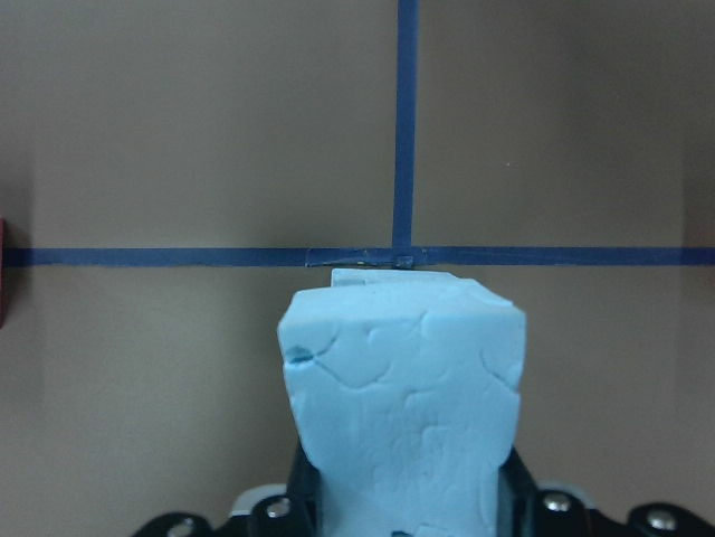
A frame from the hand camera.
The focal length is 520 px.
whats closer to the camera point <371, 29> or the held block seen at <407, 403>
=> Of the held block seen at <407, 403> and point <371, 29>, the one nearer the lens is the held block seen at <407, 403>.
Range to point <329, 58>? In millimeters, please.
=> The estimated depth of point <329, 58> from the camera is 255 mm.
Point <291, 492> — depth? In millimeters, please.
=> Relative to the camera, point <291, 492> sits at a depth of 118 mm.
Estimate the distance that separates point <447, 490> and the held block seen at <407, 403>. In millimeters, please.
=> In the real scene, point <447, 490> and the held block seen at <407, 403> are separated by 26 mm, point to point.
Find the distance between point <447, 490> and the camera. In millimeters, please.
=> Point <447, 490> is at a depth of 137 mm.
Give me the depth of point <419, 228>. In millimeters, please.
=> The camera is separated from point <419, 228> by 263 mm.
